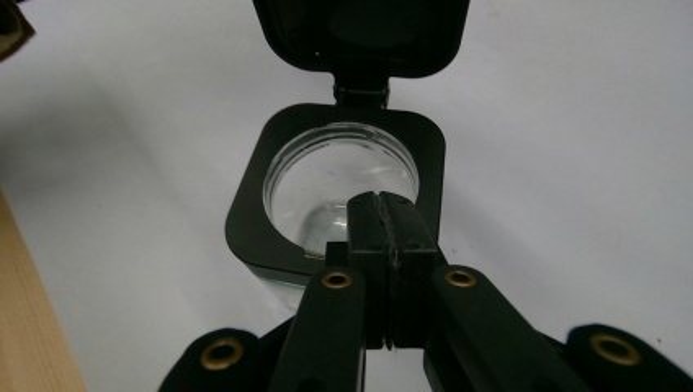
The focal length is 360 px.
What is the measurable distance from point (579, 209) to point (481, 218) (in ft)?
0.185

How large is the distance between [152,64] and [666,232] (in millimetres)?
378

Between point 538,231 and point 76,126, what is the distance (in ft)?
1.085

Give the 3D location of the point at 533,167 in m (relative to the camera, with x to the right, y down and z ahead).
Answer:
(0.116, -0.018, 0.220)

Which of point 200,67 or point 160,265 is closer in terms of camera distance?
point 160,265

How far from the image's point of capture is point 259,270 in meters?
0.116

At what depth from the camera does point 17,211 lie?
0.234 metres

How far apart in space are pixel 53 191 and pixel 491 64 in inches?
12.81

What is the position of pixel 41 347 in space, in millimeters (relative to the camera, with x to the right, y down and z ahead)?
(-163, 81, 189)

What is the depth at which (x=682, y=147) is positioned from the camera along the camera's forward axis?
0.219 meters

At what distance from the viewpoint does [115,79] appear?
0.293 metres

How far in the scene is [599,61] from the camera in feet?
0.860

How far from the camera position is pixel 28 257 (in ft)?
0.709

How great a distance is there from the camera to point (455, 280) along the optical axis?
7.2 centimetres

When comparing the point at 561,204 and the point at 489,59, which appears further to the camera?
the point at 489,59

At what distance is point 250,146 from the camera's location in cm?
24.6

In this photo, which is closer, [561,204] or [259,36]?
[561,204]

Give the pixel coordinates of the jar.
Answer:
(340, 185)
